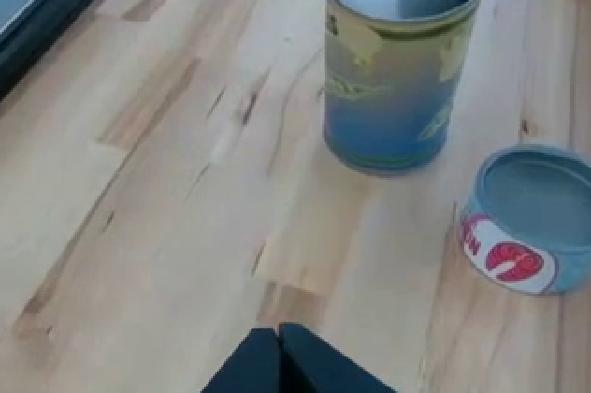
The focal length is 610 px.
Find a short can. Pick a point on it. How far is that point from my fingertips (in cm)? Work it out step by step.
Where the fingertips would meet: pixel (273, 352), depth ≈ 11.0 cm
Short can: pixel (545, 208), depth ≈ 27.5 cm
Ahead = object depth − fingertip depth = 27.5 − 11.0 = 16.5 cm
Right of the fingertips ≈ 13.9 cm
Down from the fingertips ≈ -3.6 cm
Distance = √(ahead² + right² + down²) = √(16.5² + 13.9² + (-3.6)²) = 21.9 cm
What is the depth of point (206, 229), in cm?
30.8
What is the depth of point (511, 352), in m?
0.26
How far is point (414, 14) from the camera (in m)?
0.25
